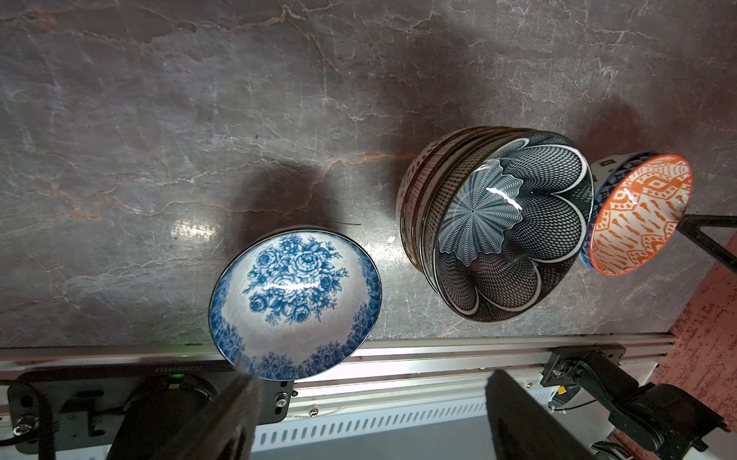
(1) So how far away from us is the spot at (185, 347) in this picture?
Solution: 23.3 centimeters.
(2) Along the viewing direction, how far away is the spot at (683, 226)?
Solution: 27.0 centimeters.
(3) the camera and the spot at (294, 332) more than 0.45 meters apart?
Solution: No.
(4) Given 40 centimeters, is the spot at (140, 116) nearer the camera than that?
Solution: Yes.
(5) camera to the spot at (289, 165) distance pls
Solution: 20.8 centimeters.
